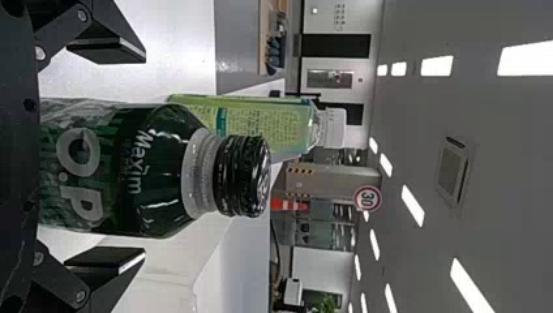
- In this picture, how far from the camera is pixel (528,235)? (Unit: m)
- It's roughly 2.422 metres from the lens.
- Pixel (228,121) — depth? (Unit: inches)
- 10.2 inches or so.
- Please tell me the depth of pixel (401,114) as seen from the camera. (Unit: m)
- Depth: 6.742 metres.
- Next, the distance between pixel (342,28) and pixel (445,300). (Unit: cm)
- The distance is about 922.0 centimetres.
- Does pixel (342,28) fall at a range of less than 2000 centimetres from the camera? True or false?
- true
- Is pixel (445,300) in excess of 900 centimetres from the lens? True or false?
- false
